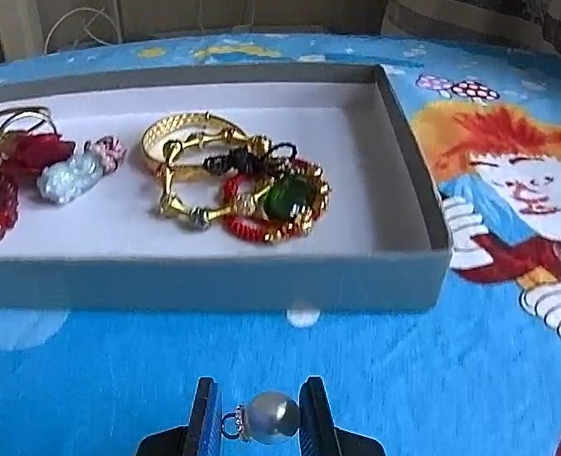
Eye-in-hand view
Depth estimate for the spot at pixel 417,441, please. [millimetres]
155 mm.

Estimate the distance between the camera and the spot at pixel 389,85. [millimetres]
280 mm.

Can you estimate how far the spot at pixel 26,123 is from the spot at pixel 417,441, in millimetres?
305 mm.

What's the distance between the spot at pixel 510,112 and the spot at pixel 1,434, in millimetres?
354 mm.

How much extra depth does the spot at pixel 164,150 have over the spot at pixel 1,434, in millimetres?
102 mm.

